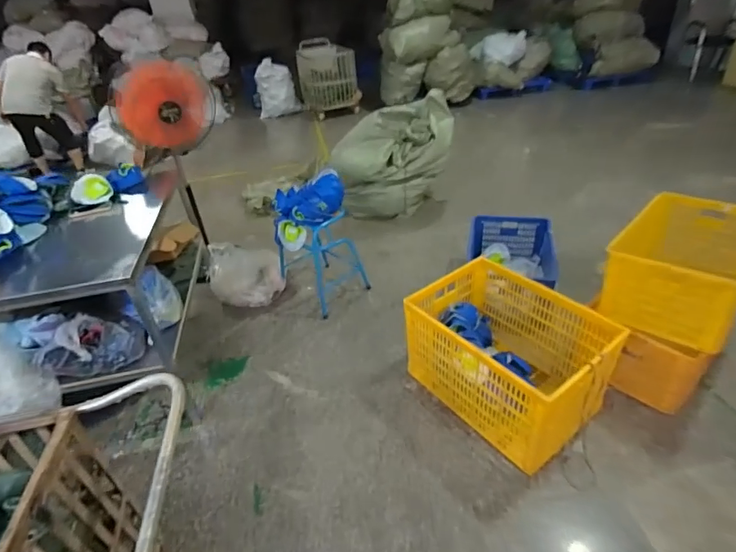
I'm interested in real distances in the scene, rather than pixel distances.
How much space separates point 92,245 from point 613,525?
7.431 feet

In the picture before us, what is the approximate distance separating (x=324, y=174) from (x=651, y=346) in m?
1.628

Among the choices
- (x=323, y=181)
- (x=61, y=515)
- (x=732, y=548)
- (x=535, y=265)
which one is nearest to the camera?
(x=61, y=515)

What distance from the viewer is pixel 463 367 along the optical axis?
5.212 ft

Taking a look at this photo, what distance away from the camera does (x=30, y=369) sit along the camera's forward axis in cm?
153.6

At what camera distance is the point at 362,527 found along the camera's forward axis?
1.437m

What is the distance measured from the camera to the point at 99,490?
1016 mm

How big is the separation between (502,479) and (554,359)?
0.575m

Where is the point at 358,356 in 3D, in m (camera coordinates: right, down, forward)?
(-0.047, 0.395, 2.106)

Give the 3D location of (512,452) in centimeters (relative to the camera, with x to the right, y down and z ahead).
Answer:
(51.7, 63.2, 153.9)

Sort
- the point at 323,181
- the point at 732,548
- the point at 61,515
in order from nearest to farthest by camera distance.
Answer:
the point at 61,515, the point at 732,548, the point at 323,181

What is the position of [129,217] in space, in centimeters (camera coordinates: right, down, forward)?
(-105.3, -25.9, 189.2)

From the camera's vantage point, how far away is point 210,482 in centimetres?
158.6

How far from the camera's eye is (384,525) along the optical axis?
1437 mm

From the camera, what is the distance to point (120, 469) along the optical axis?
67.57 inches

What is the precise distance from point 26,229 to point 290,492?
56.13 inches

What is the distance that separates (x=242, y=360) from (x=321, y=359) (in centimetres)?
39.1

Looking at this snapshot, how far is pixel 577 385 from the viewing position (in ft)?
4.618

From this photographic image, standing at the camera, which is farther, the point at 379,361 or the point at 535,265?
the point at 535,265

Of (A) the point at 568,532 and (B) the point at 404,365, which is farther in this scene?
(B) the point at 404,365

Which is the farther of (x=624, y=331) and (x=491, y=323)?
(x=491, y=323)

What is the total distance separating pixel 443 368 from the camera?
1.703m

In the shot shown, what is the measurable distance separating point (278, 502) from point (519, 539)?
81.2cm
